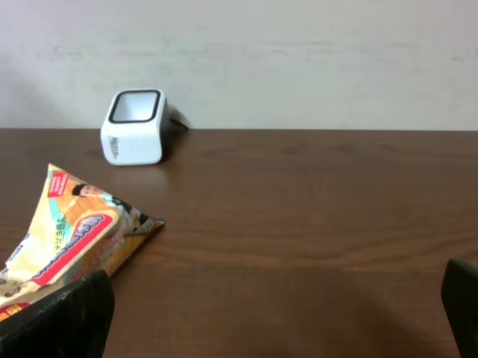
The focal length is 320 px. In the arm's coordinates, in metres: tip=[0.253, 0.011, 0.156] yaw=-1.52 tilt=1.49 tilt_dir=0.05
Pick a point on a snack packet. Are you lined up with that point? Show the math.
Snack packet: pixel (89, 230)
Spot straight below the gripper: below the picture
Gap right in the picture ~ -0.166 m
Gap up in the picture ~ 0.162 m
Picture right, in the arm's axes = (cos(yaw), sin(yaw)) = (cos(-1.52), sin(-1.52)) = (0.051, -0.999)
Picture up, in the arm's axes = (-sin(yaw), cos(yaw)) = (0.999, 0.051)
Move = gap right * picture right + gap up * picture up = -0.166 * (0.051, -0.999) + 0.162 * (0.999, 0.051) = (0.153, 0.174) m
Target = tip + move = (0.253, 0.011) + (0.153, 0.174) = (0.406, 0.185) m
Length of the move = sqrt(0.153**2 + 0.174**2) = 0.232 m
Lined up (within 0.02 m)? 0.232 >= 0.02, so no
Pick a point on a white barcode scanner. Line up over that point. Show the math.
White barcode scanner: pixel (135, 127)
Spot straight below the gripper: below the picture
Gap right in the picture ~ -0.198 m
Gap up in the picture ~ 0.375 m
Picture right, in the arm's axes = (cos(yaw), sin(yaw)) = (cos(-1.52), sin(-1.52)) = (0.051, -0.999)
Picture up, in the arm's axes = (-sin(yaw), cos(yaw)) = (0.999, 0.051)
Move = gap right * picture right + gap up * picture up = -0.198 * (0.051, -0.999) + 0.375 * (0.999, 0.051) = (0.365, 0.217) m
Target = tip + move = (0.253, 0.011) + (0.365, 0.217) = (0.618, 0.228) m
Length of the move = sqrt(0.365**2 + 0.217**2) = 0.425 m
Lined up before the move (within 0.02 m)? 0.425 >= 0.02, so no
